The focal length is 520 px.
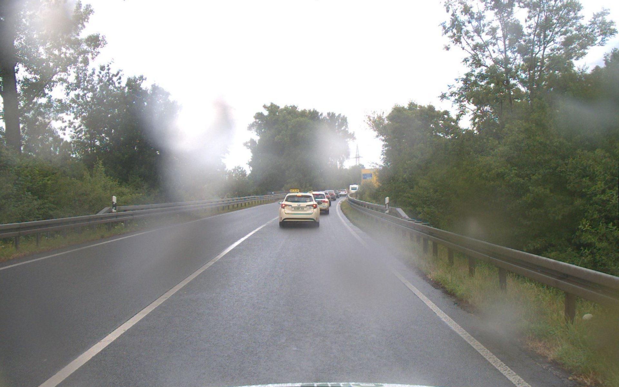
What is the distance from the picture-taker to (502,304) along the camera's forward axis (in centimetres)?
648

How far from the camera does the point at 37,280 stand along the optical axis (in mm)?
8941

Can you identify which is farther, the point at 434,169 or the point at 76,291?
the point at 434,169

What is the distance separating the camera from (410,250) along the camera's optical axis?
12806 millimetres

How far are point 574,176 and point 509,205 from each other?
2.33 metres

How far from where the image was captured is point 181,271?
9.98 metres

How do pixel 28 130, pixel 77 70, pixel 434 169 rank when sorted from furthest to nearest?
pixel 77 70
pixel 28 130
pixel 434 169

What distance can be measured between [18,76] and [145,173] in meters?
8.24

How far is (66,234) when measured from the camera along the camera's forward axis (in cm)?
1567

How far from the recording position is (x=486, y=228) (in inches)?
483

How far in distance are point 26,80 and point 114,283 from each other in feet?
73.2

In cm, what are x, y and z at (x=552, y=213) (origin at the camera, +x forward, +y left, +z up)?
(958, -438, -40)

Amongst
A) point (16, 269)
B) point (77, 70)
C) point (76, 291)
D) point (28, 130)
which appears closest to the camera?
point (76, 291)

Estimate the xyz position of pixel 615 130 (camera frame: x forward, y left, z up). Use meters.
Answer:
(8.97, -5.19, 0.99)

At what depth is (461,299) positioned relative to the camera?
7561 millimetres

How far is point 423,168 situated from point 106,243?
1366 cm

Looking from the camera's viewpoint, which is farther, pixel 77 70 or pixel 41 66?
pixel 77 70

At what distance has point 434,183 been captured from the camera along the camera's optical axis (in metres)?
19.9

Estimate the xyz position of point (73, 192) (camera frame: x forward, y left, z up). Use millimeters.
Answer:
(20152, 9312, -84)

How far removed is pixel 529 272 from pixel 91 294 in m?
6.15

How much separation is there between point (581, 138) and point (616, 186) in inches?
78.7

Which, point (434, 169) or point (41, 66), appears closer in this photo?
point (434, 169)

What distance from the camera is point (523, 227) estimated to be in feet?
35.7
